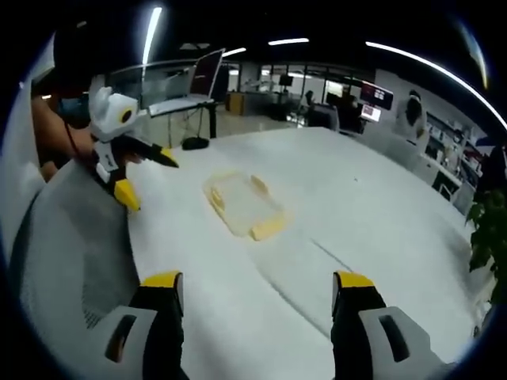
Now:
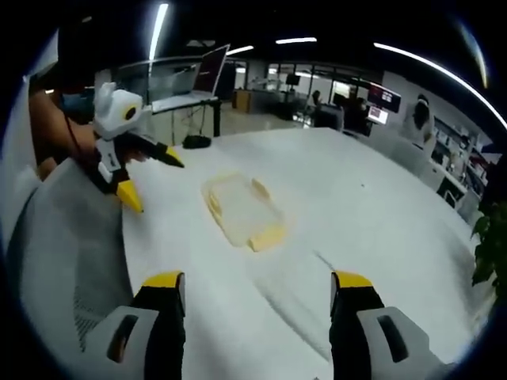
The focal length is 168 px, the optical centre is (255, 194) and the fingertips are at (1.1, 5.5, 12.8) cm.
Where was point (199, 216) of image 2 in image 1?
[200, 211]
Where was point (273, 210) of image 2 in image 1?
[272, 203]
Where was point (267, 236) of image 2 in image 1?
[267, 227]
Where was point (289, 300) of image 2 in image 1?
[291, 286]
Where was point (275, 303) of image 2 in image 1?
[277, 287]
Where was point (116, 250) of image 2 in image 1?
[123, 246]
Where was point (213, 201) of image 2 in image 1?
[215, 196]
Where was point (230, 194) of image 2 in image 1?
[231, 190]
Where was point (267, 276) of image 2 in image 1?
[269, 263]
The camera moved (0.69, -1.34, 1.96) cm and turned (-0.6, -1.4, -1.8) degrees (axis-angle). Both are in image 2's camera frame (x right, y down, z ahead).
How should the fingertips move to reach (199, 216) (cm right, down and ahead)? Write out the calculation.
In image 1: (200, 211)
Lens distortion: small
Without the rotation = (200, 211) rotated by (0.6, 1.4, 1.8) degrees = (204, 207)
Parallax in y = 207 − 216 = -9 px, too small to triangulate
Depth by eye ≈ 28.6 cm
Right of the camera ≈ -10.0 cm
Down from the camera ≈ 3.9 cm
Offset = (right, down, depth) − fingertips = (-10.0, 3.9, 28.6) − (1.1, 5.5, 12.8) = (-11.1, -1.6, 15.8) cm
Is that point where the fingertips would close? no
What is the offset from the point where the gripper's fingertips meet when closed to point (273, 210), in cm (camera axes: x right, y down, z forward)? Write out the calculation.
In image 1: (272, 203)
Lens distortion: small
Without the rotation = (272, 203) rotated by (0.6, 1.4, 1.8) degrees = (276, 202)
Parallax in y = 202 − 210 = -8 px, too small to triangulate
Depth by eye ≈ 31.7 cm
Right of the camera ≈ 3.5 cm
Down from the camera ≈ 2.9 cm
Offset = (right, down, depth) − fingertips = (3.5, 2.9, 31.7) − (1.1, 5.5, 12.8) = (2.4, -2.6, 18.9) cm
Is that point where the fingertips would close? no
